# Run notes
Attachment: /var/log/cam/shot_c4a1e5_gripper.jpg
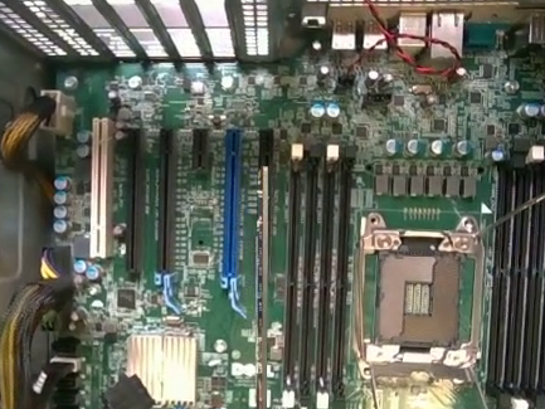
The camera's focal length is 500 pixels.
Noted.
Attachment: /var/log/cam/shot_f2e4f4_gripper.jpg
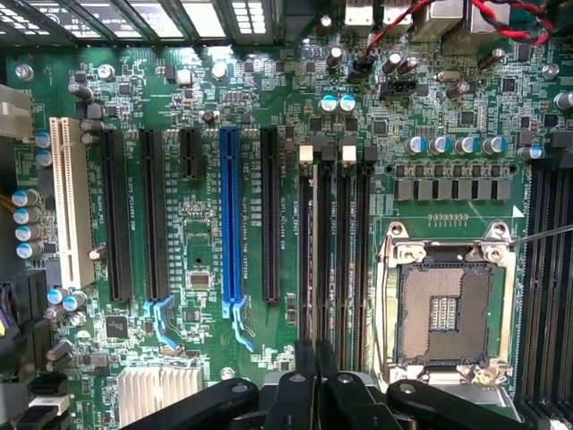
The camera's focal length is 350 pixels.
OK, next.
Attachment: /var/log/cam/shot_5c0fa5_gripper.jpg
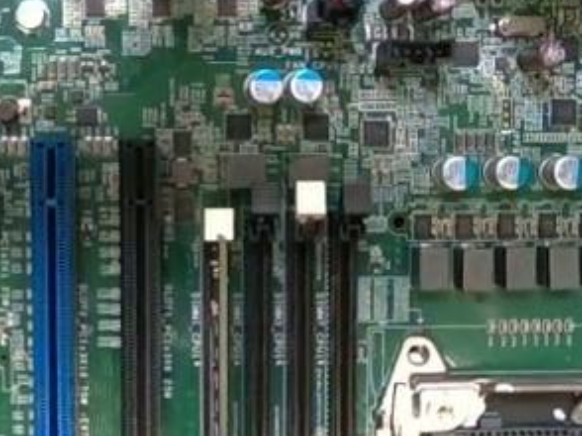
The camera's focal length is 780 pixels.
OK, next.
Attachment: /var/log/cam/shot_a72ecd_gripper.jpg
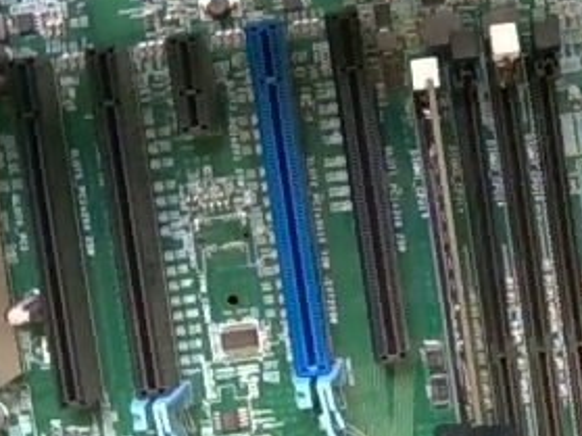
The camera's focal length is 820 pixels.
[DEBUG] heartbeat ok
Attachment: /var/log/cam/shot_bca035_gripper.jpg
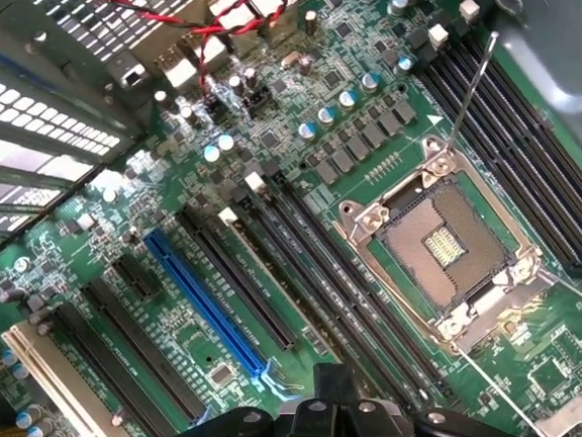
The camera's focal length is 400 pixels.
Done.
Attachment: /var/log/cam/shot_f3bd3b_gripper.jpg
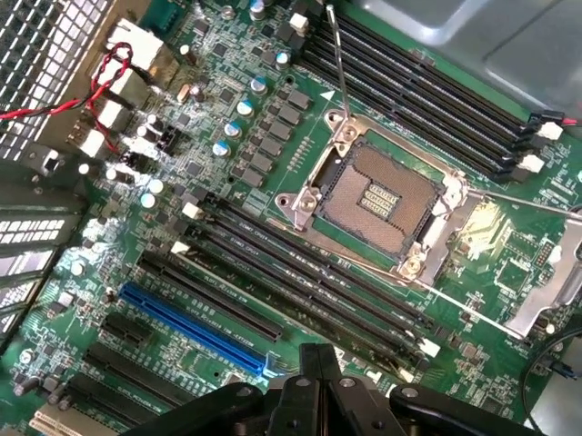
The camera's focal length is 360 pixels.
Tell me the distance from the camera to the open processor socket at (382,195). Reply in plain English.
The picture puts the open processor socket at (382,195) at a depth of 0.208 metres.
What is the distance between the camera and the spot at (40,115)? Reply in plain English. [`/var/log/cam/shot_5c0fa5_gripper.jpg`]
The range from the camera to the spot at (40,115) is 0.182 metres.
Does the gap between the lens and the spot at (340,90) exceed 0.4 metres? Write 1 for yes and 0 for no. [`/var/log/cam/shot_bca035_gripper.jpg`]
0
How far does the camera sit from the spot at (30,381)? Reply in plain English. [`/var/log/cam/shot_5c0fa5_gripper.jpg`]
The camera depth at the spot at (30,381) is 0.186 metres.
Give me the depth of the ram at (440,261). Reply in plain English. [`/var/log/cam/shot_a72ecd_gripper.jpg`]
The ram at (440,261) has a depth from the camera of 0.214 metres.
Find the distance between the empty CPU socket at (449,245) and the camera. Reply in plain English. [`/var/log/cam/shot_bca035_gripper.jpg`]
The camera depth at the empty CPU socket at (449,245) is 0.209 metres.
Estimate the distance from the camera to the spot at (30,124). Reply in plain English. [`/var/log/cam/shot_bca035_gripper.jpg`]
The z-distance from the camera to the spot at (30,124) is 0.141 metres.
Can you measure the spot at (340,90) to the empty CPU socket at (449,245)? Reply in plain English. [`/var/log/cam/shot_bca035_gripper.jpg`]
In the real scene, the spot at (340,90) and the empty CPU socket at (449,245) are separated by 0.101 metres, point to point.
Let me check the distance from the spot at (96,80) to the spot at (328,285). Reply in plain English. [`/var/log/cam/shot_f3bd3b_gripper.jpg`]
The spot at (96,80) and the spot at (328,285) are 0.161 metres apart.
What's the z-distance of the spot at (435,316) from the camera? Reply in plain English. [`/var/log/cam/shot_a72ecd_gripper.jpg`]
The picture puts the spot at (435,316) at a depth of 0.218 metres.
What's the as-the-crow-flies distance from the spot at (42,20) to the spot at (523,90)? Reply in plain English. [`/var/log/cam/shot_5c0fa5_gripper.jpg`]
Straight-line distance, the spot at (42,20) to the spot at (523,90): 0.118 metres.
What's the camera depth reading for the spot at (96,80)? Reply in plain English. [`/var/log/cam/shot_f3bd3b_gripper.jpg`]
The camera is separated from the spot at (96,80) by 0.175 metres.
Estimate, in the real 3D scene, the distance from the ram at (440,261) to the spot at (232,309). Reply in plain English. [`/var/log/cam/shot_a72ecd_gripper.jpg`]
Measured point to point, the ram at (440,261) and the spot at (232,309) are 0.057 metres apart.
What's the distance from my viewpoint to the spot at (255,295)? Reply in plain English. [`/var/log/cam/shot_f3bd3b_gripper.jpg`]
Seen from the camera, the spot at (255,295) lies at a depth of 0.187 metres.
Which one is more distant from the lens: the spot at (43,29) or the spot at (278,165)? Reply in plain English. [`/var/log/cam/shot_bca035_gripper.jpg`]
Between the spot at (43,29) and the spot at (278,165), the object deeper in the scene is the spot at (278,165).
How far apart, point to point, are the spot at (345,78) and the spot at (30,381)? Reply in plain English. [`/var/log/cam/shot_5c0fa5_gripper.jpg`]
Between the spot at (345,78) and the spot at (30,381), the distance is 0.107 metres.
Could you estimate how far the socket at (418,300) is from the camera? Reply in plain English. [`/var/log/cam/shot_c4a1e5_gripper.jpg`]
The socket at (418,300) lies at roughly 0.311 metres from the camera.
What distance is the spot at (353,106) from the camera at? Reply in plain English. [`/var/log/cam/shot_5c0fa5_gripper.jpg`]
The spot at (353,106) is at a depth of 0.193 metres.
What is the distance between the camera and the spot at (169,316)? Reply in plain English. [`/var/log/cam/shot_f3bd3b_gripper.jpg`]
The picture puts the spot at (169,316) at a depth of 0.199 metres.
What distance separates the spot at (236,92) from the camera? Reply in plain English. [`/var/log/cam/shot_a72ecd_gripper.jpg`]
The spot at (236,92) lies at roughly 0.219 metres from the camera.
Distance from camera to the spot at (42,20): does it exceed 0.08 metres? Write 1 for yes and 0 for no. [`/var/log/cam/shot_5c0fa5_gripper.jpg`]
1
